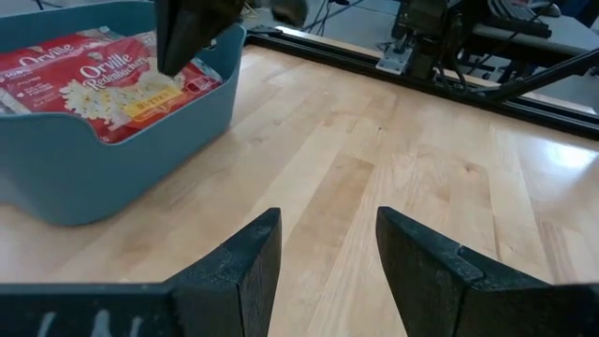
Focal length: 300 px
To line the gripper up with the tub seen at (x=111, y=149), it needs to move 15.4 cm left.
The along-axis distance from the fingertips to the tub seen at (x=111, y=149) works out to 12.2 cm.
